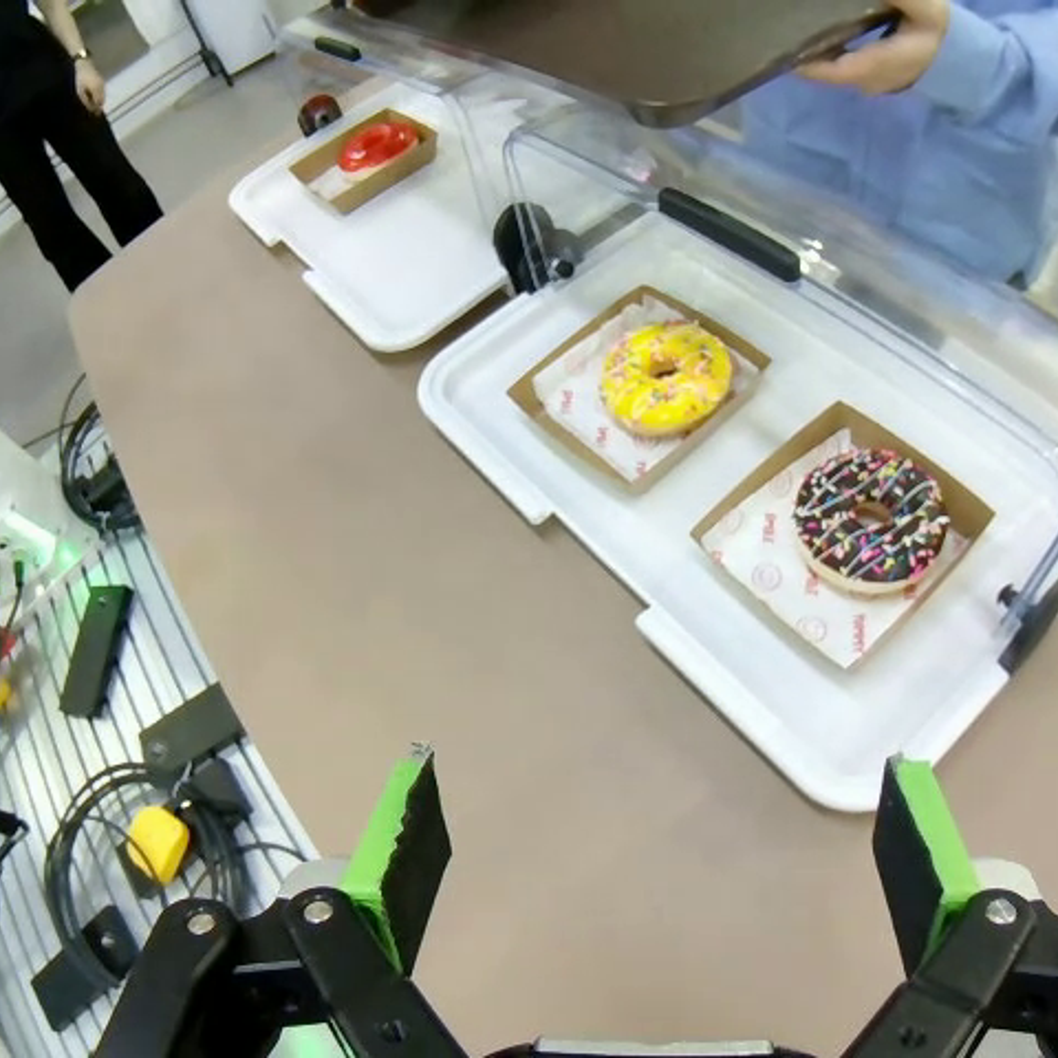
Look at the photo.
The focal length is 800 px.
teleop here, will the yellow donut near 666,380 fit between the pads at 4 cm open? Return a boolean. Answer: false
